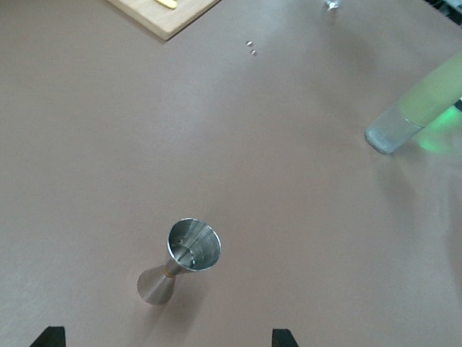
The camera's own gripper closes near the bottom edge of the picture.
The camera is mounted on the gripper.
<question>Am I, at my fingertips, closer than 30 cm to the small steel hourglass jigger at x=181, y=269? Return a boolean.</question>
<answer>true</answer>
